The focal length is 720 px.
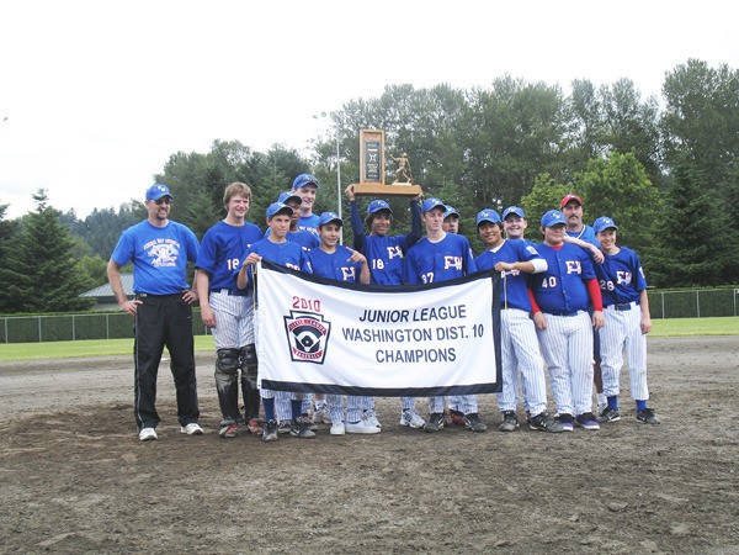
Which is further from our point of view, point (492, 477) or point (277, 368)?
point (277, 368)

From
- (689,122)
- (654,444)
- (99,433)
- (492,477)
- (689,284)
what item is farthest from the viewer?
(689,122)

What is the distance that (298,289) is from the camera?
273 inches

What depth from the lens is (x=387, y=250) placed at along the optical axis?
7.40 m

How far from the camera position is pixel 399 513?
425cm

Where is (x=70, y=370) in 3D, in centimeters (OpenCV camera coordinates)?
(-639, 199, 1531)

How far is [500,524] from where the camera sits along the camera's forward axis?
4.02 metres

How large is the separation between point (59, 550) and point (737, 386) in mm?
8587

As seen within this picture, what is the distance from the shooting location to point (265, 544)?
149 inches

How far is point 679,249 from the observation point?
40.3 meters

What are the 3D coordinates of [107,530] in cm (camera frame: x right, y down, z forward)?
(-150, 145, 410)

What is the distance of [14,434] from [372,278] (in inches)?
156

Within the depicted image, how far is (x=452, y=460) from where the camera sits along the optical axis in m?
5.56

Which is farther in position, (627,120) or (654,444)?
(627,120)

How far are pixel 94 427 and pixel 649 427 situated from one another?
18.7 feet

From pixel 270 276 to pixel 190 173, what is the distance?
221 ft

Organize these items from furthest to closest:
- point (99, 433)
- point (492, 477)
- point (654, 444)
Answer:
1. point (99, 433)
2. point (654, 444)
3. point (492, 477)

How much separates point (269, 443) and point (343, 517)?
93.4 inches

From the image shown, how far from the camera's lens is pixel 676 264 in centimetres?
3941

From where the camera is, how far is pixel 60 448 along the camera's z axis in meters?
6.49

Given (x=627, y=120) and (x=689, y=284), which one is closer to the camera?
(x=689, y=284)

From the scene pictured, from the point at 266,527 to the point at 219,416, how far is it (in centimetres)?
442

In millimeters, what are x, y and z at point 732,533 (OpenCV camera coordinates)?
(1934, 1363, 3818)
